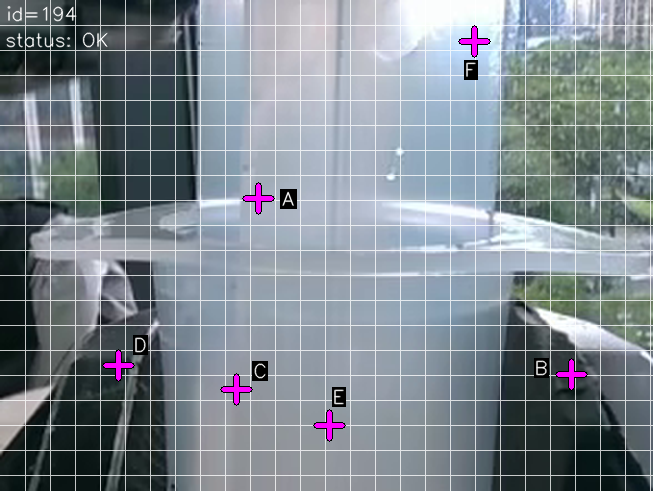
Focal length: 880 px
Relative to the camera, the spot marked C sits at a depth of 7.8cm.
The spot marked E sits 7.6cm from the camera.
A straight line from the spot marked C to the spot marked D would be 1.2cm long.
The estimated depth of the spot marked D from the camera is 8.1cm.
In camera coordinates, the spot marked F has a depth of 8.2cm.
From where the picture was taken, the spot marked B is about 7.6cm away.
